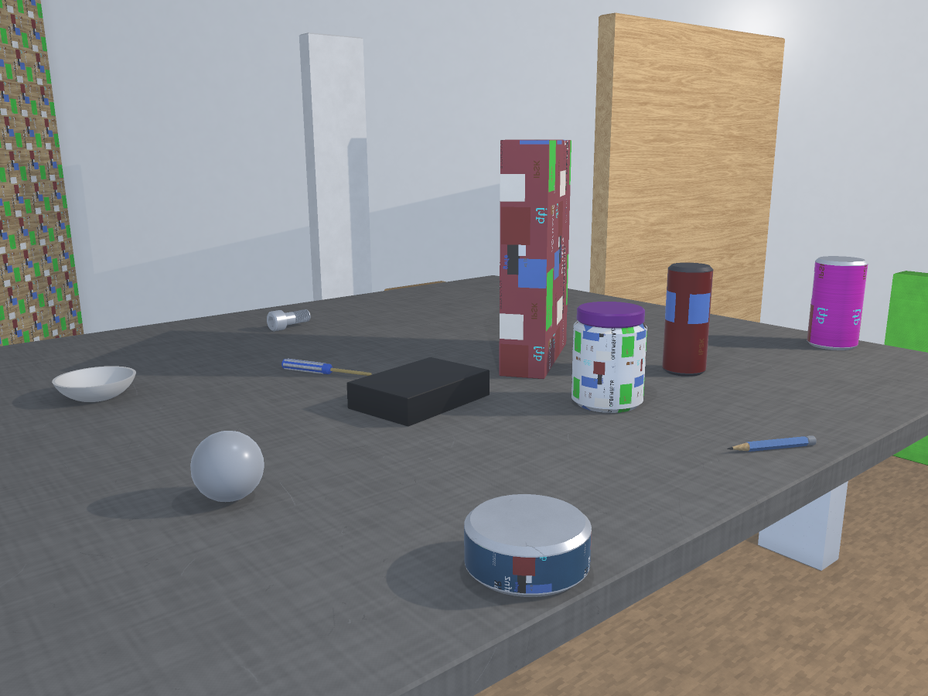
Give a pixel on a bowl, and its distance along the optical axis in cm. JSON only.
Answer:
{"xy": [94, 380], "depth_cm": 93.5}

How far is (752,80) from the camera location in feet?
7.858

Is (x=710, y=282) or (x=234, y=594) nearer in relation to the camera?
(x=234, y=594)

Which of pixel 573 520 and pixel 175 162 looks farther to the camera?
pixel 175 162

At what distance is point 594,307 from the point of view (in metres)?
0.850

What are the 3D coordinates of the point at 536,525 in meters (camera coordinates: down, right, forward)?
(0.117, 0.048, 0.521)

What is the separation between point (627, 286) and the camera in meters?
2.197

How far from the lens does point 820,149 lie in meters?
3.936

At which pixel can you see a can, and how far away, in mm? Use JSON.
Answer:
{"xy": [527, 545], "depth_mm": 495}

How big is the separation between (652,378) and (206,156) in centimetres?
378.0

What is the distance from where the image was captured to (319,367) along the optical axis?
3.237ft

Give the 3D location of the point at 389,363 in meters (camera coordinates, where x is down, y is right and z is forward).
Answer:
(0.021, -0.098, 1.038)

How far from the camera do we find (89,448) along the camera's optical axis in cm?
75.5

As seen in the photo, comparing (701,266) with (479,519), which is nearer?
(479,519)

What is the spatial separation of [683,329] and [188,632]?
67.6 cm

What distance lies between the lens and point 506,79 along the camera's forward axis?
3.987 m

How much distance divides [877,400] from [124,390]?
0.844 meters

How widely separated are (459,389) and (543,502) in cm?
31.8

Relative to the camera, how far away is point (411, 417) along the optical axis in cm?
80.6
